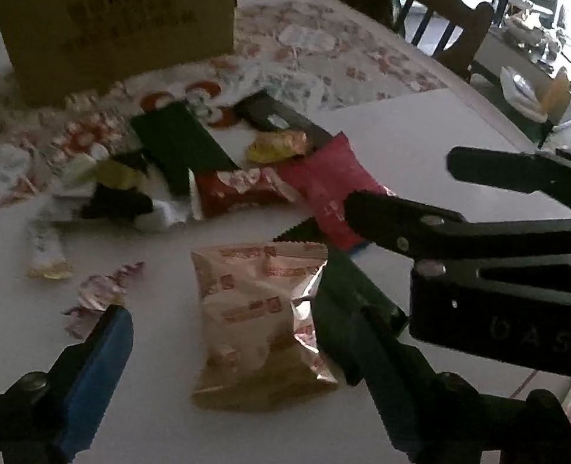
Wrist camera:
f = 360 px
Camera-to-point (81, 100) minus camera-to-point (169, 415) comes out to 138 mm.
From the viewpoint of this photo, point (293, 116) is 275 mm away.
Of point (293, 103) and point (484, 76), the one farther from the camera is point (484, 76).
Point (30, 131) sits 257 mm from the camera.
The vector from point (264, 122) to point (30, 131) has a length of 213 mm.
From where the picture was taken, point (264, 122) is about 267 mm away.
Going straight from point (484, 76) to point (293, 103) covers 1979 mm.
